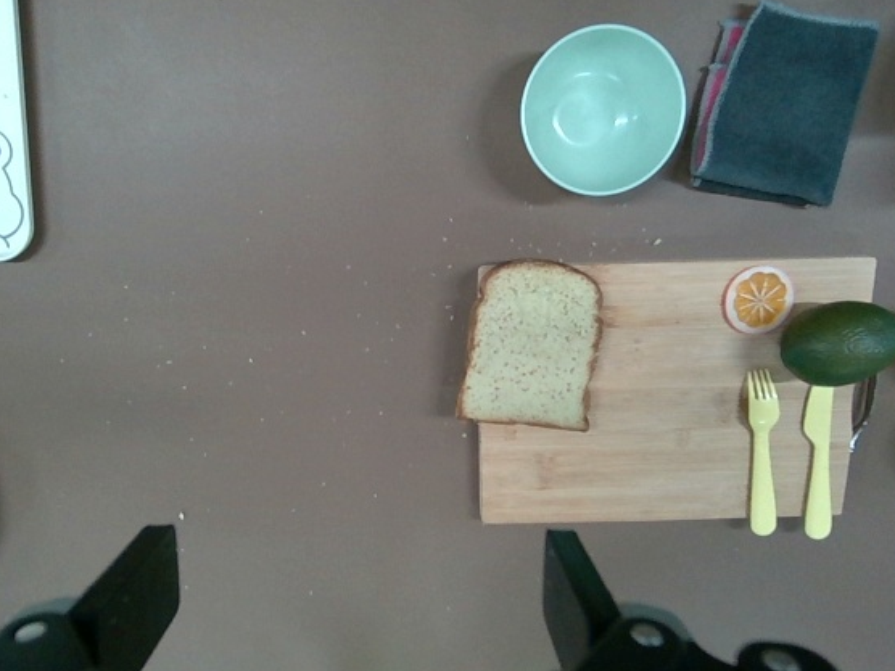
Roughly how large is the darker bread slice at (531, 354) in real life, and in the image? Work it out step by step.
True size: about 13.7 cm
Edge pixels: (522, 421), (544, 260)
Apparent size = sqrt((544 - 522)^2 + (421 - 260)^2) = 162 px
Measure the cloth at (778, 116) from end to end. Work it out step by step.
True size: about 14.1 cm
Edge pixels: (762, 199), (800, 13)
Apparent size = sqrt((800 - 762)^2 + (199 - 13)^2) = 190 px
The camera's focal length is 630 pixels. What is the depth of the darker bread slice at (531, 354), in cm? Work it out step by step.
Depth = focal length * true size / apparent size = 630 * 13.7 / 162 = 53.3 cm
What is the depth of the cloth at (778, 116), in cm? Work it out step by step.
Depth = focal length * true size / apparent size = 630 * 14.1 / 190 = 46.8 cm
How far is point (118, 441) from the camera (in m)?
0.579
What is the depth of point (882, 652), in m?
0.603
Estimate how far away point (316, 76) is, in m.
0.502
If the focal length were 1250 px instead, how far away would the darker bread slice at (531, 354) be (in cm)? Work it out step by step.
Depth = focal length * true size / apparent size = 1250 * 13.7 / 162 = 105.7 cm
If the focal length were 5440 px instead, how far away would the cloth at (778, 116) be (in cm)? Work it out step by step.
Depth = focal length * true size / apparent size = 5440 * 14.1 / 190 = 403.7 cm
